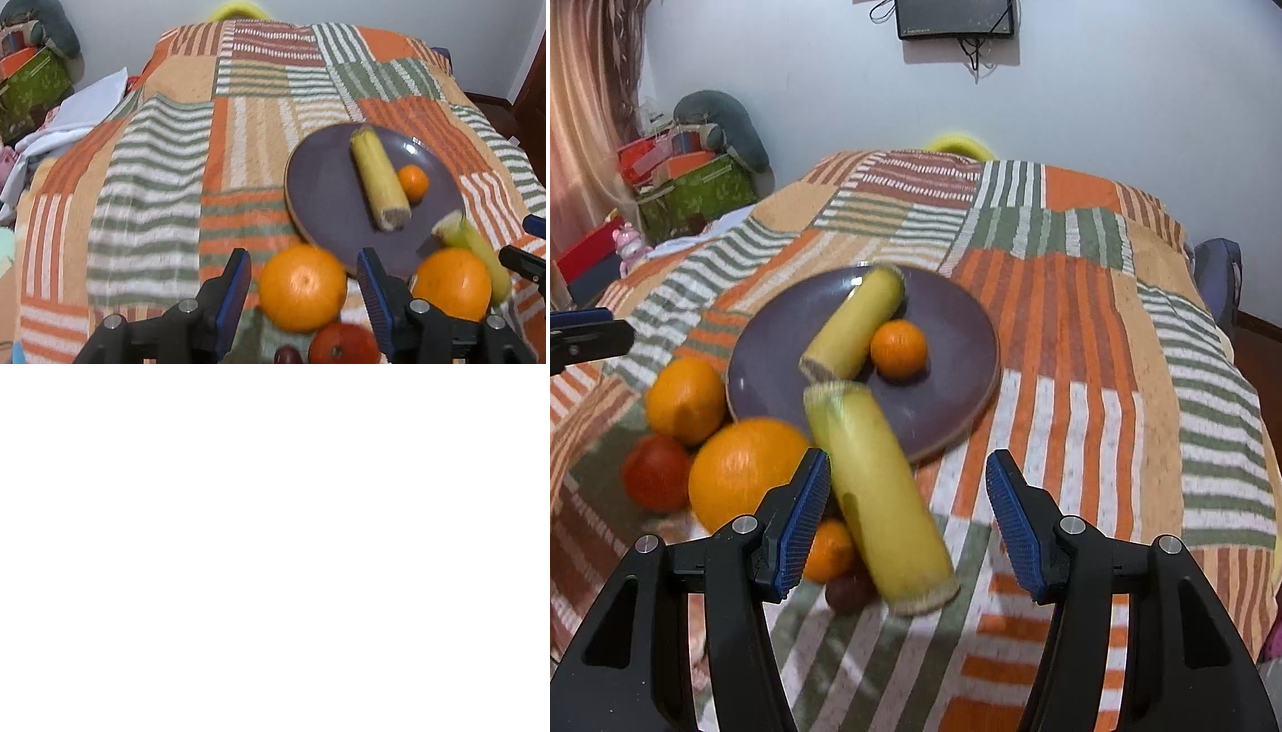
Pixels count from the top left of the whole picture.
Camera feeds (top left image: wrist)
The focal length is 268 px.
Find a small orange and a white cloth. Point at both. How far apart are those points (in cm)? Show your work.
Small orange: at (413, 181), depth ≈ 25.2 cm
White cloth: at (82, 111), depth ≈ 50.3 cm
Offset across the image ≈ 72.2 cm
Depth offset = 50.3 - 25.2 = 25.1 cm
Total distance = sqrt(offset across the image^2 + depth offset^2) = sqrt(72.2^2 + 25.1^2) = 76.4 cm
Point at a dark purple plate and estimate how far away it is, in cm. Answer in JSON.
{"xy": [325, 189], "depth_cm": 26.1}
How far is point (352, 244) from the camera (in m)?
0.229
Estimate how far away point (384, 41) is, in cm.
51.9
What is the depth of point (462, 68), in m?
1.475
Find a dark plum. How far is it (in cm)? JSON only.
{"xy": [289, 363], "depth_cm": 15.1}
